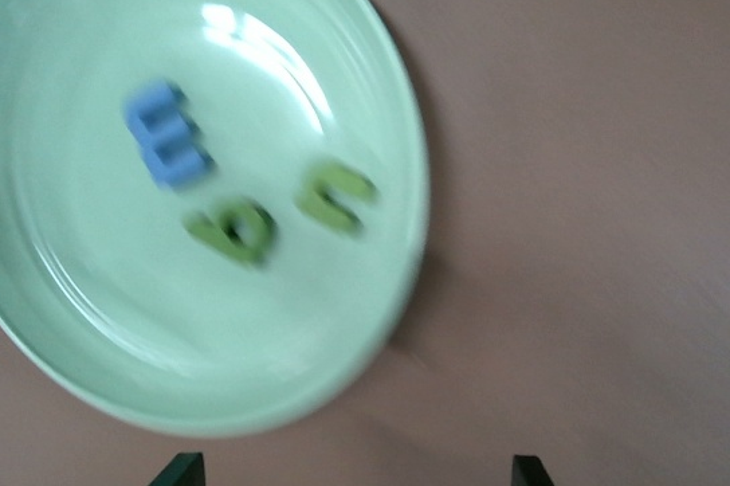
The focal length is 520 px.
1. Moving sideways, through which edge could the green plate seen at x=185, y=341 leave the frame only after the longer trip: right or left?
Right.
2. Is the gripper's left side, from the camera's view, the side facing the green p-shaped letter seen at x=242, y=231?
Yes.
